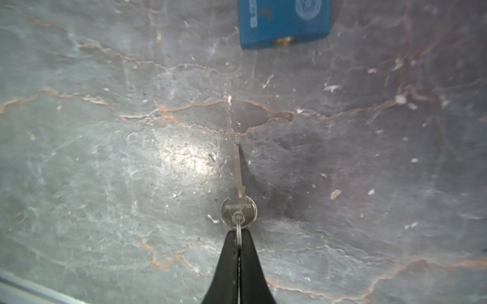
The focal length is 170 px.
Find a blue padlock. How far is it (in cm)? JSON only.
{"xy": [276, 22], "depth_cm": 6.8}
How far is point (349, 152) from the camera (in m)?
0.091
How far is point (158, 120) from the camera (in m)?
0.097
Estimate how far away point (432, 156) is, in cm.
8.8
